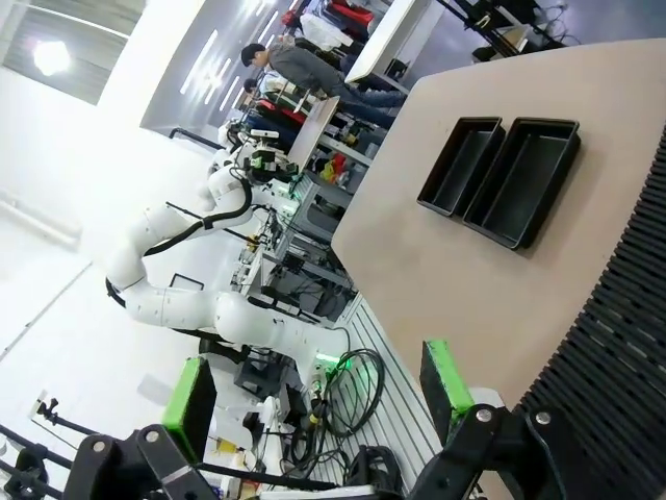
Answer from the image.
> Find the depth of the spot at (228, 75). Reply in plain English.
It's about 629cm away.
> How much distance separates the camera from the spot at (290, 322)? Reply in plain English.
Depth: 103cm.
> How far away from the viewer does the spot at (95, 417) sit? Reply in plain English.
It's 234cm away.
